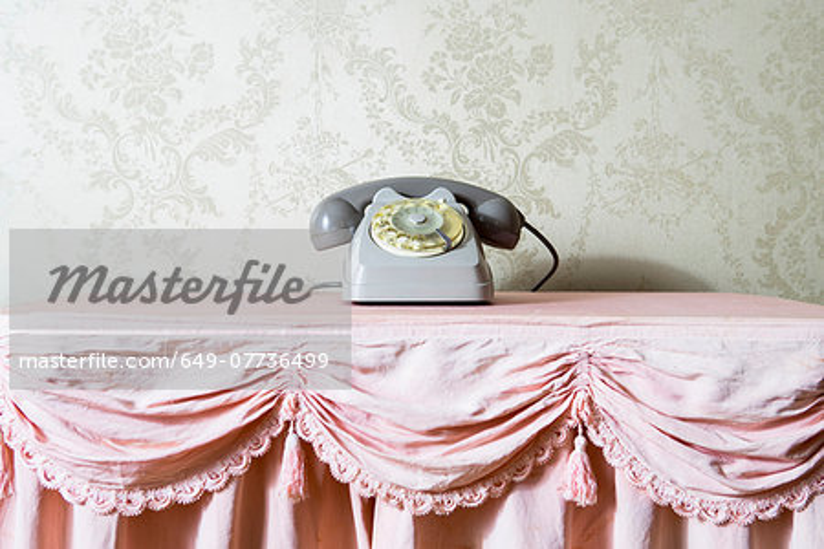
Of the two, the point at x=196, y=26 and the vintage telephone located at x=418, y=238, the farther is the point at x=196, y=26.
Between the point at x=65, y=118 and the telephone base, the nearer to the camera turns out to be the telephone base.
Of the point at x=297, y=227 and the point at x=275, y=374, the one with the larger depth is the point at x=297, y=227.
In this image, the depth of the telephone receiver earpiece is roughly one hundred twenty centimetres.
The distance of the telephone base located at x=420, y=293 from the vintage telephone located at x=418, y=238 is about six centimetres.
